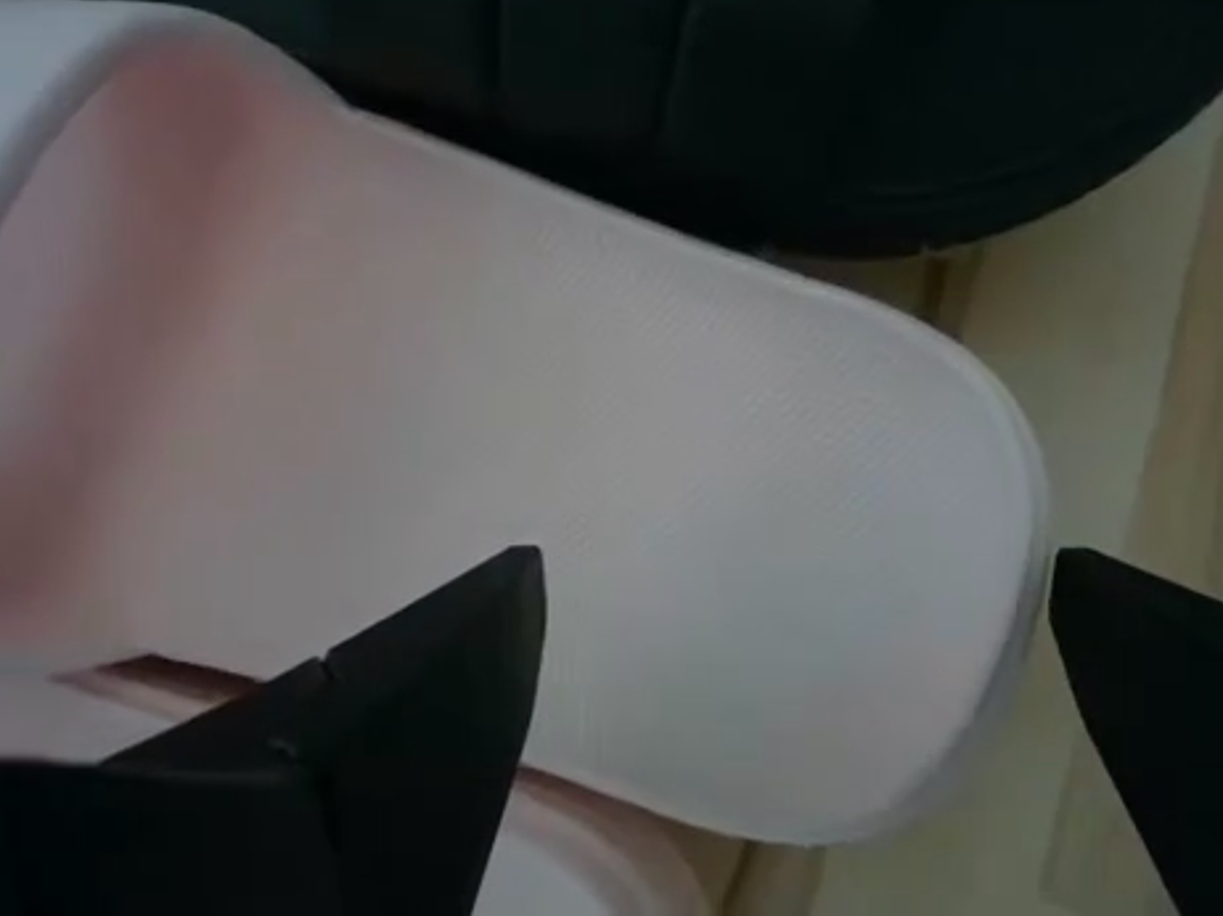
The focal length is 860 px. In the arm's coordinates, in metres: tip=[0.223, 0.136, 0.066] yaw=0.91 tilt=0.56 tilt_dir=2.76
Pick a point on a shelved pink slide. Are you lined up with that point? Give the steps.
Shelved pink slide: at (292, 361)
Spot straight below the gripper: (819, 599)
Error right in the picture ≈ -0.096 m
Error up in the picture ≈ 0.045 m
Picture right, in the arm's axes = (cos(yaw), sin(yaw)) = (cos(0.91), sin(0.91)) = (0.614, 0.790)
Picture up, in the arm's axes = (-sin(yaw), cos(yaw)) = (-0.790, 0.614)
Move = error right * picture right + error up * picture up = -0.096 * (0.614, 0.790) + 0.045 * (-0.790, 0.614) = (-0.094, -0.048) m
New position = tip + move = (0.223, 0.136) + (-0.094, -0.048) = (0.129, 0.088) m
Length of the move = sqrt((-0.094)^2 + (-0.048)^2) = 0.106 m
Lined up (within 0.02 m)? 0.106 >= 0.02, so no
